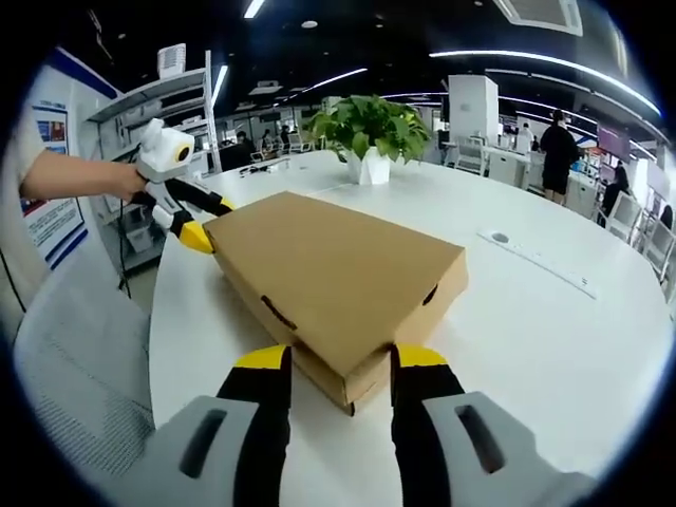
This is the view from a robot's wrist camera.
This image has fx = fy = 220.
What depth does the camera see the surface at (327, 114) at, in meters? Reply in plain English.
In camera coordinates, the surface at (327, 114) has a depth of 0.602 meters.
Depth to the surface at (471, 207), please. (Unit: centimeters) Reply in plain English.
The surface at (471, 207) has a depth from the camera of 49.8 centimeters.
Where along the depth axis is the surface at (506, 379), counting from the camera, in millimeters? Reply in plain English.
The surface at (506, 379) lies at roughly 139 millimeters from the camera.
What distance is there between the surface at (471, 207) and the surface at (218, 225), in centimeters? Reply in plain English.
The surface at (218, 225) lies at a distance from the surface at (471, 207) of about 56.2 centimeters.
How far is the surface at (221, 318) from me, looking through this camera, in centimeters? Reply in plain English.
Seen from the camera, the surface at (221, 318) lies at a depth of 24.3 centimeters.
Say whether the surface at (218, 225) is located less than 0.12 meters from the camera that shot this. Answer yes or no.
No.
